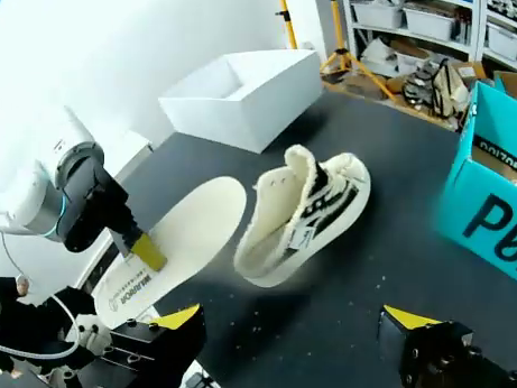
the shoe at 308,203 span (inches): 9.3
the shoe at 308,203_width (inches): 5.3
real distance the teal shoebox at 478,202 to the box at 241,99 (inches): 16.5
